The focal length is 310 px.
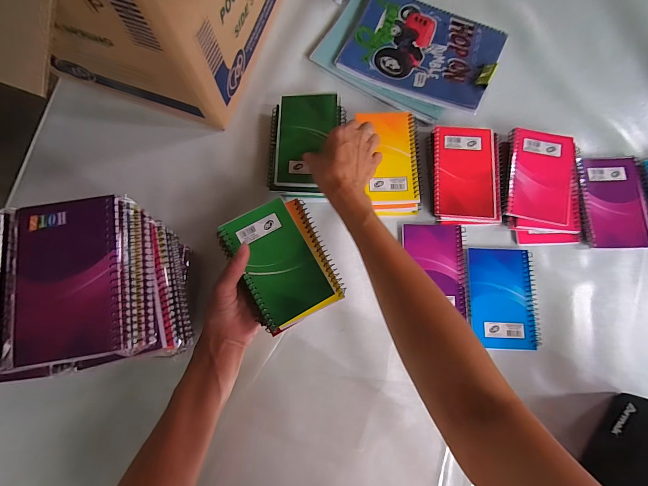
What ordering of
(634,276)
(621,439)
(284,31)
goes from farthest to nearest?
(284,31), (634,276), (621,439)

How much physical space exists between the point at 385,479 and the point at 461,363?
249 millimetres

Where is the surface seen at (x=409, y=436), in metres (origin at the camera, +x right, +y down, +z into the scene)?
(0.106, 0.240, 0.390)

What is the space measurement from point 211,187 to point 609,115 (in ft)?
2.00

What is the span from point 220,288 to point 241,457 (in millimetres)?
209

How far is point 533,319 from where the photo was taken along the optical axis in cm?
40.9

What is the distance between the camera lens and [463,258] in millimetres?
424

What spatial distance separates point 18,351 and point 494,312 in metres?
0.49

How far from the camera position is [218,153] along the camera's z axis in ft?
1.54

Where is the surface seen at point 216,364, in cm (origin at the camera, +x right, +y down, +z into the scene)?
(-11.2, 12.8, 33.0)

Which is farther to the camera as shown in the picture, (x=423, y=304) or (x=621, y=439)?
(x=621, y=439)

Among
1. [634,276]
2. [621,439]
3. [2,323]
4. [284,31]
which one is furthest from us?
[284,31]

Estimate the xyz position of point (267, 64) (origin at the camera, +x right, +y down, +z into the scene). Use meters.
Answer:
(-0.089, -0.277, 0.488)

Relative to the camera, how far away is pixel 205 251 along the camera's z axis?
0.43m

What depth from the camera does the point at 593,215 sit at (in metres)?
0.43

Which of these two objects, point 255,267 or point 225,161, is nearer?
point 255,267

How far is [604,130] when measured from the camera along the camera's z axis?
0.47 m

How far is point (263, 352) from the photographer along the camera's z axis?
1.320 feet

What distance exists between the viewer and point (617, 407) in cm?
38.1

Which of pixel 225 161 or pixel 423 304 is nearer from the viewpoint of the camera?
pixel 423 304

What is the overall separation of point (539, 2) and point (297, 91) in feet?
1.36

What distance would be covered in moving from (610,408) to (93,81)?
81.7 cm

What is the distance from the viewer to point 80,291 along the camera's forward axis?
0.824 ft
